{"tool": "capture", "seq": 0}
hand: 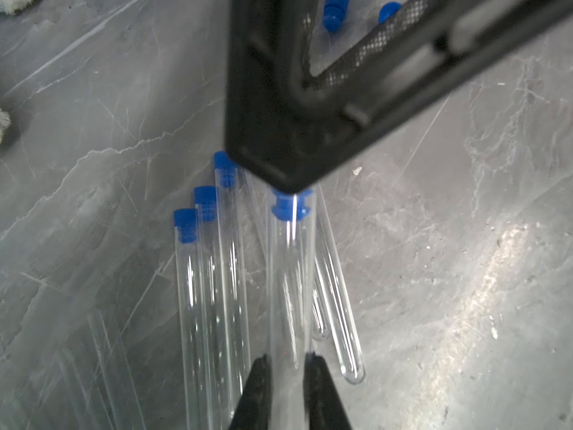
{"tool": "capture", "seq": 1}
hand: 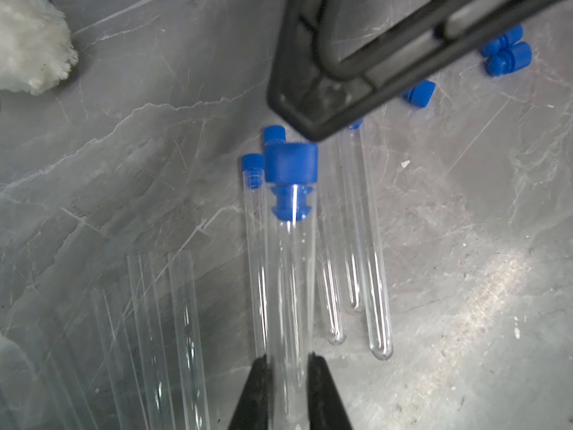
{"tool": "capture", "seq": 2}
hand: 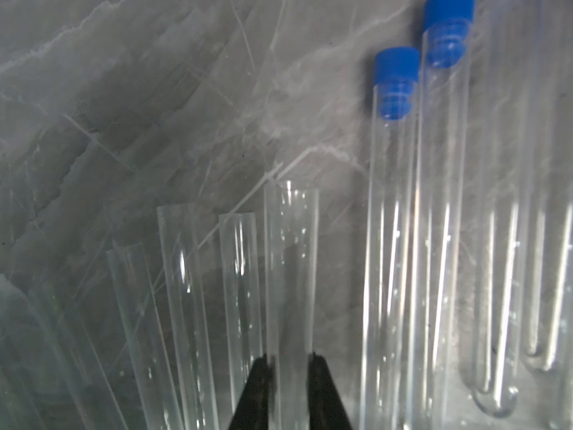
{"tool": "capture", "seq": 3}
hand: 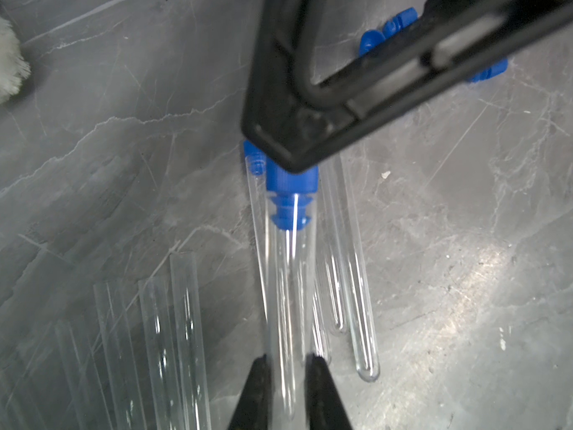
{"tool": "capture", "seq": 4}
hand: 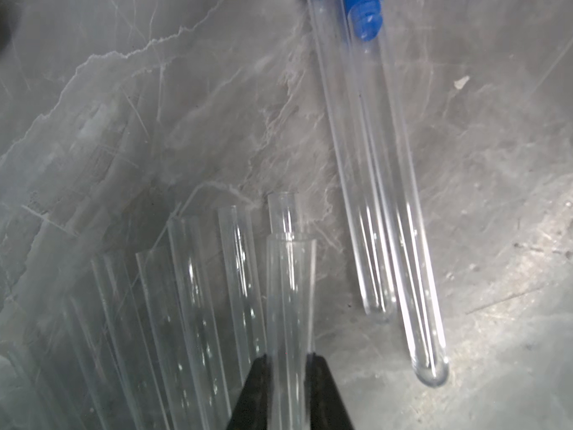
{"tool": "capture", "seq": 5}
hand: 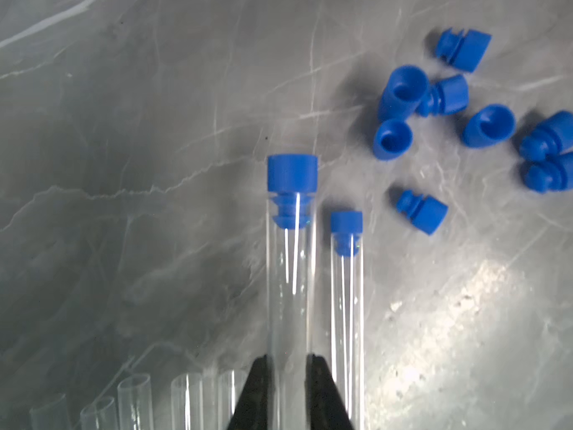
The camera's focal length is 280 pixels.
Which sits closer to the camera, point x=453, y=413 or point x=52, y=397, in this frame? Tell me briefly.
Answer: Depth-wise, of point x=453, y=413 and point x=52, y=397, the nearer is point x=453, y=413.
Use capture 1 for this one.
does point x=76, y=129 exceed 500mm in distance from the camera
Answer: No.
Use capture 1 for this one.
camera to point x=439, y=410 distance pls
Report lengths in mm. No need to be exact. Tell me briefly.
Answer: Seen from the camera, point x=439, y=410 lies at a depth of 162mm.
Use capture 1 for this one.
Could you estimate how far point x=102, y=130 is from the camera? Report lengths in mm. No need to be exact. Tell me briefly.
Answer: Seen from the camera, point x=102, y=130 lies at a depth of 228mm.
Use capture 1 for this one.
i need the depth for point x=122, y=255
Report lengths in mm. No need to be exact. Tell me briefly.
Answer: The distance between the lens and point x=122, y=255 is 209mm.
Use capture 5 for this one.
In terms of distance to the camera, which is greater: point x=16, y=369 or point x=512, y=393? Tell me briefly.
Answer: Comparing how far point x=16, y=369 and point x=512, y=393 are from the camera, the farther is point x=16, y=369.
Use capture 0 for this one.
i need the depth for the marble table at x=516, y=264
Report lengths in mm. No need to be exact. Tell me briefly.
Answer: The camera sees the marble table at x=516, y=264 at a depth of 153mm.
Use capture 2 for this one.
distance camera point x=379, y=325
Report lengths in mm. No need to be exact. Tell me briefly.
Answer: From the lens, point x=379, y=325 is about 114mm away.
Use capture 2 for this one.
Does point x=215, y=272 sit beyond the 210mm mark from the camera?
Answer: No.
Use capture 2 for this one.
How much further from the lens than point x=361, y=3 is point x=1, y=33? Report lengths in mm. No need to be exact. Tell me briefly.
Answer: Compared with point x=361, y=3, point x=1, y=33 is farther from the lens by 49mm.
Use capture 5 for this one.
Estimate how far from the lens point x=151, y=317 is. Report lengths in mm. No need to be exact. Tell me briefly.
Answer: The camera is separated from point x=151, y=317 by 159mm.
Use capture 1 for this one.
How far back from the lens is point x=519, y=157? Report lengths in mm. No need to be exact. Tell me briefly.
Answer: Measured from the camera, point x=519, y=157 is 173mm away.
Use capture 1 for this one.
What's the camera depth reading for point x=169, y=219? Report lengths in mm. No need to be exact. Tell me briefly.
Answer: The z-distance from the camera to point x=169, y=219 is 207mm.
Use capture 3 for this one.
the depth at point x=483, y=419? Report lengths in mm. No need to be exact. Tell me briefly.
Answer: Point x=483, y=419 is at a depth of 157mm.
